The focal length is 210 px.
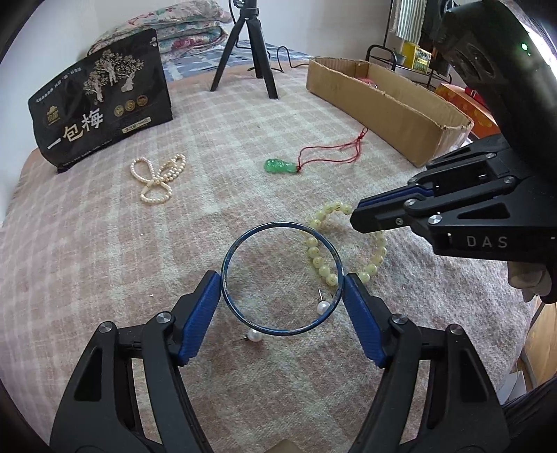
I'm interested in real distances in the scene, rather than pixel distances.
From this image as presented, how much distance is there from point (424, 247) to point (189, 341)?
17.8cm

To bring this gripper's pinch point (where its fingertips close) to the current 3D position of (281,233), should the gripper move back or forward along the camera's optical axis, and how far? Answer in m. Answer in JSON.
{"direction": "forward", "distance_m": 0.023}

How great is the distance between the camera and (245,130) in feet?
0.782

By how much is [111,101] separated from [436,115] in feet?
1.697

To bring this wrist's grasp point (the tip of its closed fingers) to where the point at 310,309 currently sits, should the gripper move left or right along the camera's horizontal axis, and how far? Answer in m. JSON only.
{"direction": "right", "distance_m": 0.020}

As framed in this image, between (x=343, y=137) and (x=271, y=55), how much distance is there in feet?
2.277

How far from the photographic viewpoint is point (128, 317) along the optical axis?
10.8 centimetres

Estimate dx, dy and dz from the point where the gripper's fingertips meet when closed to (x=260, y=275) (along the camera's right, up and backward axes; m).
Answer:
(-0.012, -0.001, -0.004)

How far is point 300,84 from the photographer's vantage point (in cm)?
36.3

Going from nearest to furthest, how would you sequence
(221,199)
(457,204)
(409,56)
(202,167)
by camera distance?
(457,204) → (221,199) → (202,167) → (409,56)

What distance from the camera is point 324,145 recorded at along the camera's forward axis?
22.3 centimetres

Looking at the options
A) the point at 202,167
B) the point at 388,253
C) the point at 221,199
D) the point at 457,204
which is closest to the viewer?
the point at 457,204

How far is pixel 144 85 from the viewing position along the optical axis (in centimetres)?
20.8

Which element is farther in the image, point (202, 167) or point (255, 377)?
point (202, 167)

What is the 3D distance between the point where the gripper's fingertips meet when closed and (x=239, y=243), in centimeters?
3.2

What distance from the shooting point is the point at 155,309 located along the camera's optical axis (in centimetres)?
11.5

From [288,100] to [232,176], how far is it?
19.9cm

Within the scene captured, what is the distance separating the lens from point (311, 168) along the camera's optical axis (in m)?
0.198

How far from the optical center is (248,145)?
218mm

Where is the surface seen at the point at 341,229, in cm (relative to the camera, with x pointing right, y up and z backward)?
(4.7, -0.7, -15.9)

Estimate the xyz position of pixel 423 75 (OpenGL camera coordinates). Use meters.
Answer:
(1.922, 1.908, -1.871)

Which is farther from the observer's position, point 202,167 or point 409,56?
point 409,56

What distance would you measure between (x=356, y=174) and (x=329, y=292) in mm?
121

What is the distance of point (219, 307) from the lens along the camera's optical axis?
122mm

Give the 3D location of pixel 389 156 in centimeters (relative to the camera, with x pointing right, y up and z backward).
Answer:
(13.0, 7.4, -22.1)

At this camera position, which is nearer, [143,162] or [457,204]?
[457,204]
